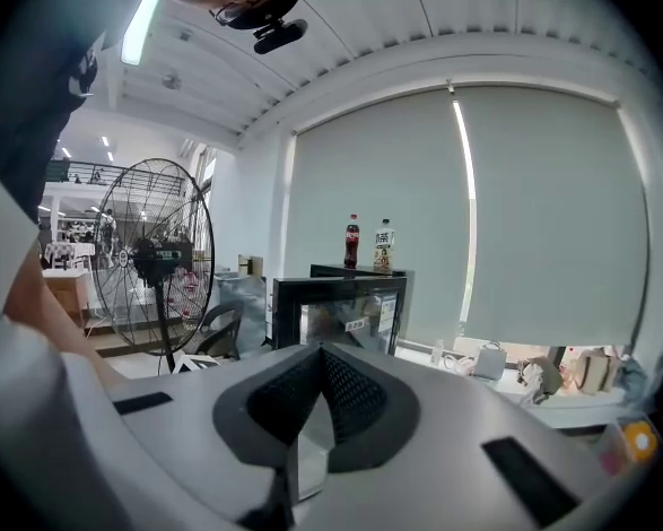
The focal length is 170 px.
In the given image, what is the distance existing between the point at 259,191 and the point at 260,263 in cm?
90.5

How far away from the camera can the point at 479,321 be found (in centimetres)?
93.3

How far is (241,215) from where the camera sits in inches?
85.69

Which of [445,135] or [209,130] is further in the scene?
[209,130]

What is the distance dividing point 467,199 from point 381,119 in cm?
103.7

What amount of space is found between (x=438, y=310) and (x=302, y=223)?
151.3 cm

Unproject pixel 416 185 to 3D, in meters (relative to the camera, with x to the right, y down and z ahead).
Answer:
(0.643, -0.596, 1.152)

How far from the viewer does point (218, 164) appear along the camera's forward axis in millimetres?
2858

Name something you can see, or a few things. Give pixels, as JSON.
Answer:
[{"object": "fridge", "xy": [342, 307]}]

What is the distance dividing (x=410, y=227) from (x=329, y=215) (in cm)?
76.0

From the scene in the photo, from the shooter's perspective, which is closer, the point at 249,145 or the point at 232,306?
the point at 232,306

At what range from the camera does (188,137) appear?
168.5cm

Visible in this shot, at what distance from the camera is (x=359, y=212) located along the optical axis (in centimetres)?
142.7

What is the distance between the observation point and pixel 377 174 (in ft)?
4.308

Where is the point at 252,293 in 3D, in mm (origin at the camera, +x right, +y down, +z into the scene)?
(-830, 295, 1686)

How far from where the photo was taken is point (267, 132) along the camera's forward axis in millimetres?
1867

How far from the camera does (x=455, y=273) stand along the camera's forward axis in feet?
3.384

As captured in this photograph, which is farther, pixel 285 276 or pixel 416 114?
pixel 285 276
